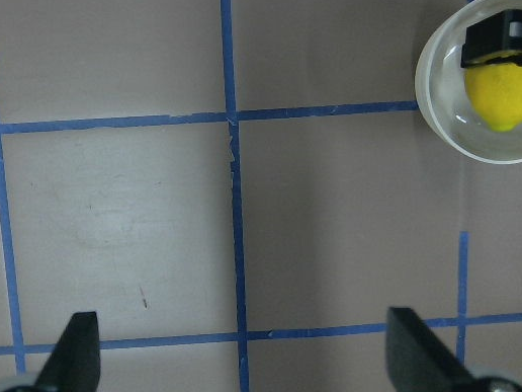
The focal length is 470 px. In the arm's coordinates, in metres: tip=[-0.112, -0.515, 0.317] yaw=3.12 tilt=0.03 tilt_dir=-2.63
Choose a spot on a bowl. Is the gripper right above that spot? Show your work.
Bowl: at (448, 112)
Where the gripper would land: (208, 176)
Error right in the image: about 0.247 m
Error up in the image: about 0.060 m
Image right, in the arm's axes = (cos(yaw), sin(yaw)) = (cos(3.12), sin(3.12)) = (-1.000, 0.022)
Image up, in the arm's axes = (-sin(yaw), cos(yaw)) = (-0.022, -1.000)
Move = error right * image right + error up * image up = 0.247 * (-1.000, 0.022) + 0.060 * (-0.022, -1.000) = (-0.248, -0.055) m
Target = tip + move = (-0.112, -0.515) + (-0.248, -0.055) = (-0.360, -0.570) m
Distance to move = sqrt((-0.248)^2 + (-0.055)^2) = 0.254 m
Lined up (within 0.02 m)? 0.254 >= 0.02, so no
